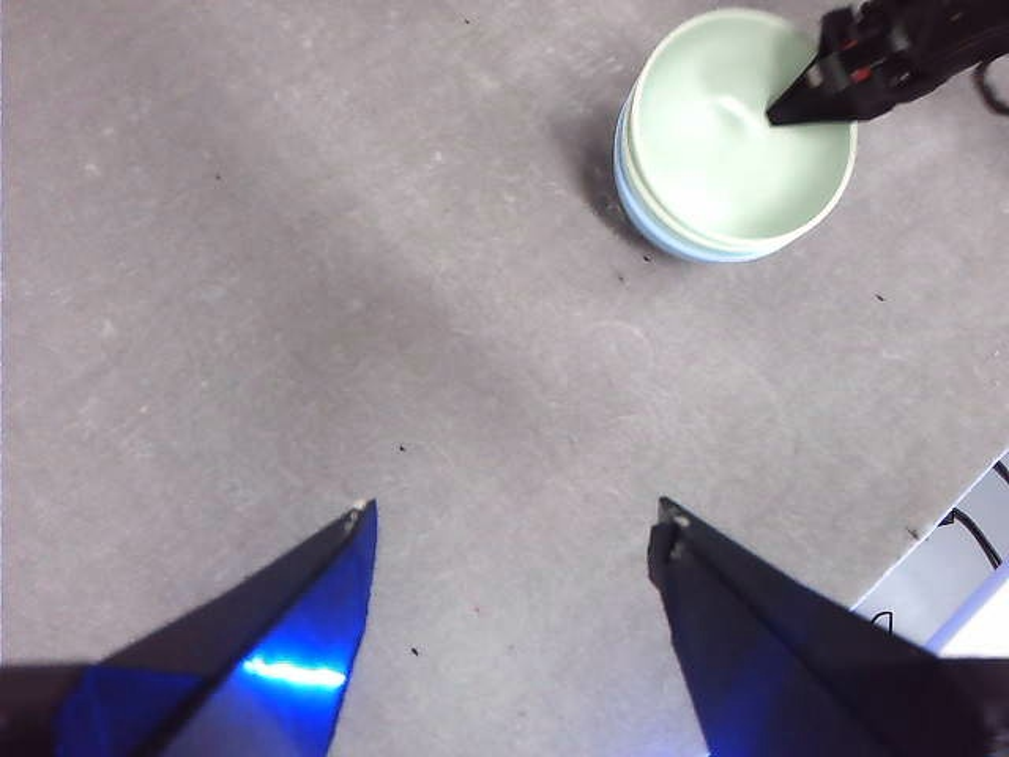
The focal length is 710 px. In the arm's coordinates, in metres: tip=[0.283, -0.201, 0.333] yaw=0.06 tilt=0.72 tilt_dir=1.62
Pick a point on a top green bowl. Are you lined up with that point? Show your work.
Top green bowl: at (741, 120)
Going straight down, the gripper lands at: (511, 614)
Offset right in the picture ≈ 0.148 m
Offset up in the picture ≈ 0.297 m
Picture right, in the arm's axes = (cos(yaw), sin(yaw)) = (cos(0.06), sin(0.06)) = (0.998, 0.060)
Picture up, in the arm's axes = (-sin(yaw), cos(yaw)) = (-0.060, 0.998)
Move = offset right · picture right + offset up · picture up = 0.148 · (0.998, 0.060) + 0.297 · (-0.060, 0.998) = (0.130, 0.305) m
New position = tip + move = (0.283, -0.201) + (0.130, 0.305) = (0.413, 0.104) m
Distance to move = √(0.130² + 0.305²) = 0.332 m
Lined up (within 0.02 m)? 0.332 ≥ 0.02, so no
